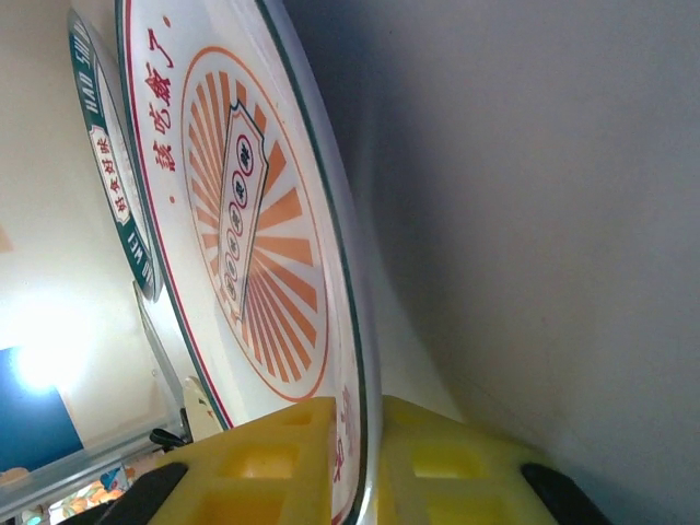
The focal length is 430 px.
<question>Estimate the distance from the camera to the surface at [171, 229].
Options: 10 cm | 81 cm | 20 cm | 40 cm</question>
<answer>20 cm</answer>
<question>Depth order question: does the surface at [159, 201] come after the surface at [23, 53] going away from the camera?
Options: No | Yes</question>
<answer>No</answer>
<question>How far into the scene is the surface at [364, 203], counting from the camera?
Options: 8 cm | 5 cm</question>
<answer>8 cm</answer>
<question>Distance, the surface at [383, 347] to the surface at [181, 253]?
Options: 44 cm | 78 cm | 14 cm | 25 cm</question>
<answer>14 cm</answer>
